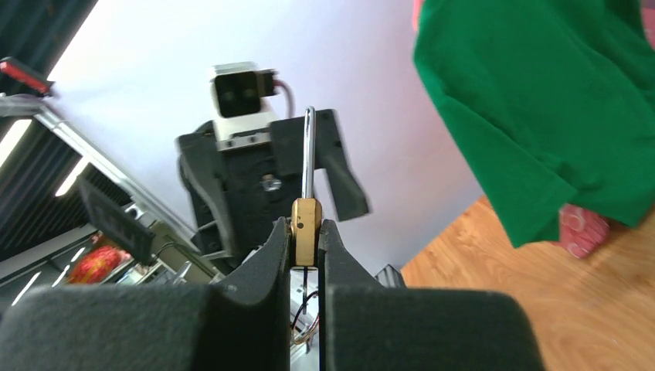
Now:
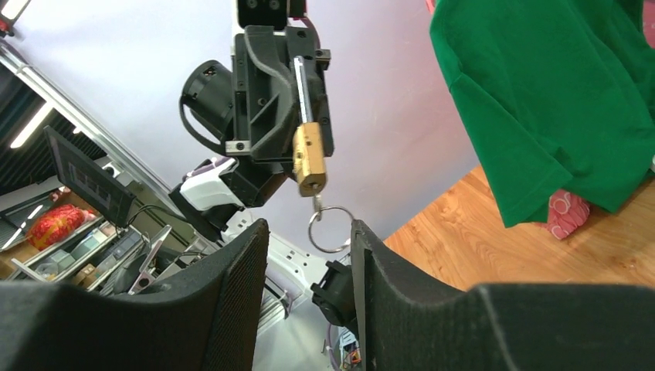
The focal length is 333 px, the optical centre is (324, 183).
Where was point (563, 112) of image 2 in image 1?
[564, 126]
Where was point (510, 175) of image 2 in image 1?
[510, 194]
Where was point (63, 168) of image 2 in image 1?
[93, 213]
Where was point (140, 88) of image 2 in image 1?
[160, 133]
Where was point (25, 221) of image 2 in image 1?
[69, 264]
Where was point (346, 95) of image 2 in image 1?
[353, 125]
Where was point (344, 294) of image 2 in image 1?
hidden
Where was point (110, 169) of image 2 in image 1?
[133, 211]
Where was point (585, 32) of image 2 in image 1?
[576, 46]
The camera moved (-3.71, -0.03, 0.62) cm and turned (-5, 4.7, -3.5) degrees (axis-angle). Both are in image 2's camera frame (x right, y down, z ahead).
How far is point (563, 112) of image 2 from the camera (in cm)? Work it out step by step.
Match in image 1: (564, 126)
Lens distortion: small
Without the rotation = (564, 126) rotated by (5, -4.7, 3.5) degrees = (532, 113)
Parallax in x = 532 − 563 = -31 px
Pixels from centre = 532 − 324 = 208 px
Depth = (focal length × move right − pixels from centre × move ahead) ÷ parallax = (333 × (-3.71) − 208 × 0.62) ÷ (-31) = (-1235.43 − 128.96) ÷ (-31) = -1364.39 ÷ (-31) = 44.0 cm
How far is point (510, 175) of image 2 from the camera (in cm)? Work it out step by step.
Match in image 1: (510, 194)
Lens distortion: small
Without the rotation = (510, 194) rotated by (5, -4.7, 3.5) degrees = (475, 175)
Parallax in x = 475 − 510 = -35 px
Pixels from centre = 475 − 324 = 151 px
Depth = (focal length × move right − pixels from centre × move ahead) ÷ parallax = (333 × (-3.71) − 151 × 0.62) ÷ (-35) = (-1235.43 − 93.62) ÷ (-35) = -1329.05 ÷ (-35) = 38.0 cm
